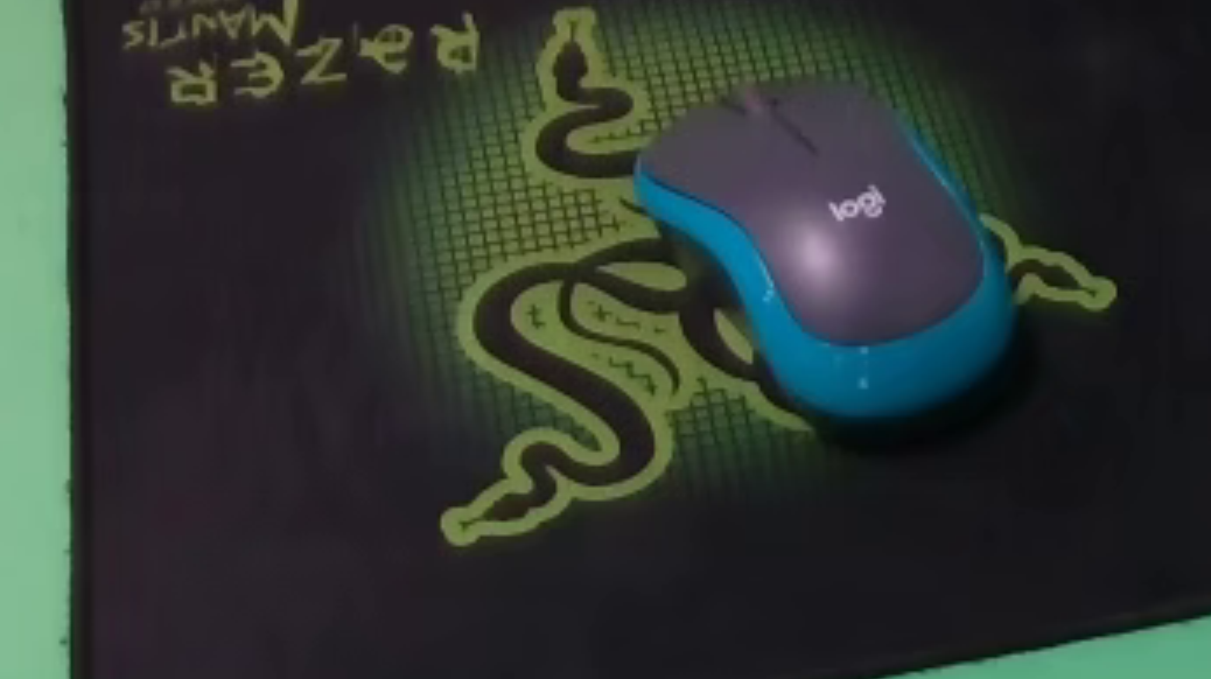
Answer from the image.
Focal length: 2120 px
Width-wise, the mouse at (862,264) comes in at 51 mm.
